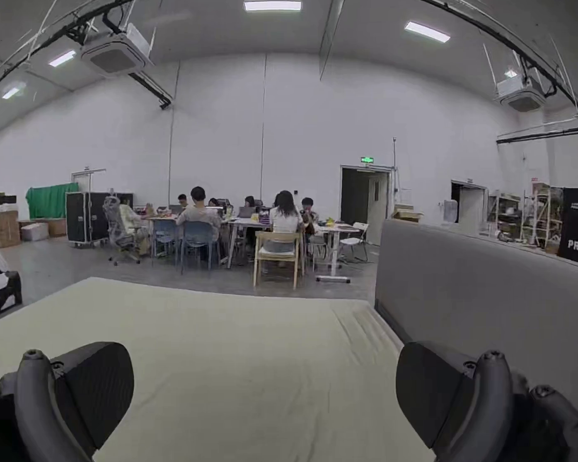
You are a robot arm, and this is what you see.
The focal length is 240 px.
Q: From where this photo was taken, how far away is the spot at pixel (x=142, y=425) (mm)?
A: 387 mm
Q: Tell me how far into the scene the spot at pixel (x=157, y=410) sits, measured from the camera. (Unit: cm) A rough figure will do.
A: 46 cm
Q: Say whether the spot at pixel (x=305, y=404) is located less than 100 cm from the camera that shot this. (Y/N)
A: Y
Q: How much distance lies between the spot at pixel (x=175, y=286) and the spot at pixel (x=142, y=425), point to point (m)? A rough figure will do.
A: 2.51 m
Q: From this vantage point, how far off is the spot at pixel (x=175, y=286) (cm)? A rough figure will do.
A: 266 cm
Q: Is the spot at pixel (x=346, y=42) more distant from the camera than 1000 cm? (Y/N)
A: N
